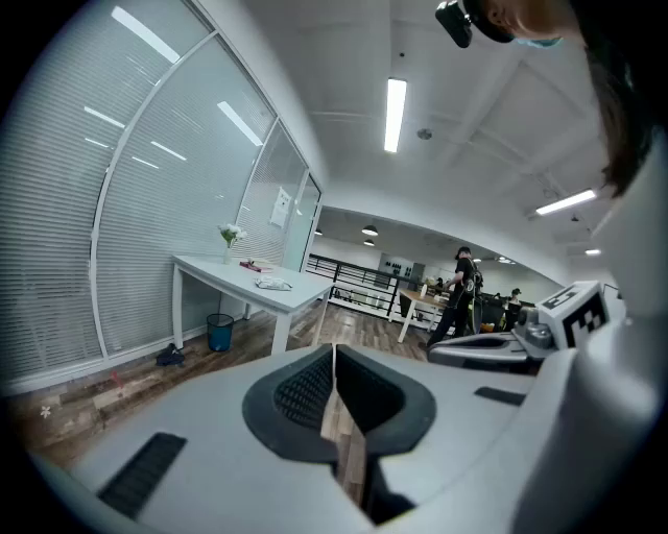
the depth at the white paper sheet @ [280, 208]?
81 in.
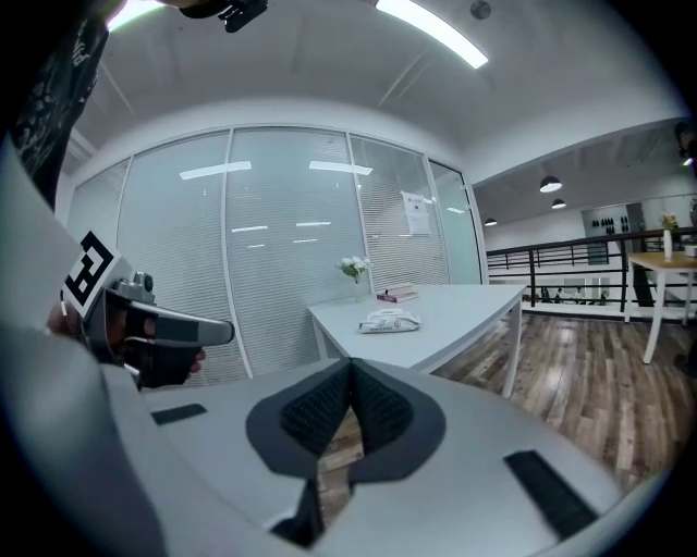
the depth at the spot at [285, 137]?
47 in.
